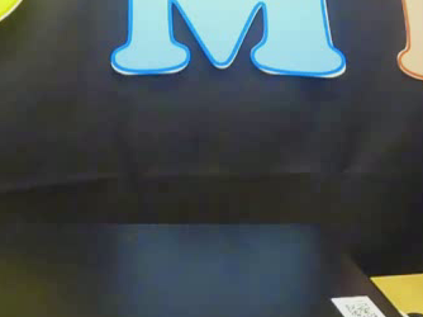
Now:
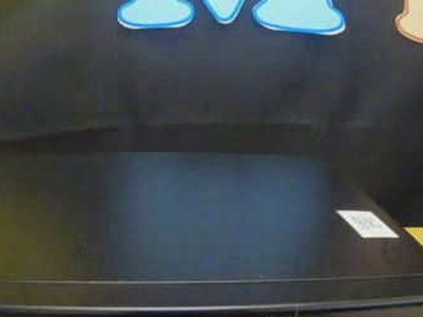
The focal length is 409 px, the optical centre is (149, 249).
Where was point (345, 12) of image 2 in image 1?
[345, 51]
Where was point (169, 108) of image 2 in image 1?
[164, 158]
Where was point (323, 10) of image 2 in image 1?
[323, 51]
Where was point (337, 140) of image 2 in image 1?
[336, 187]
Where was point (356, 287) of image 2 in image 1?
out of view
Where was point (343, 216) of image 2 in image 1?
[338, 305]
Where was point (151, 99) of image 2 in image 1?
[146, 149]
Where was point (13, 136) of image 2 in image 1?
[5, 186]
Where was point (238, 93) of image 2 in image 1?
[235, 141]
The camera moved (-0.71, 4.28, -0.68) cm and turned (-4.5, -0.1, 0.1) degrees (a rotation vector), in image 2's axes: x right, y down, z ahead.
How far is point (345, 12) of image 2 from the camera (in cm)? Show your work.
Same point in image 1: (345, 51)
Lens distortion: too large to triangulate
Depth by eye ≈ 47.6 cm
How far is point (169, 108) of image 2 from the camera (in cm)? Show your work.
Same point in image 1: (164, 158)
Lens distortion: too large to triangulate
Depth by eye ≈ 55.6 cm
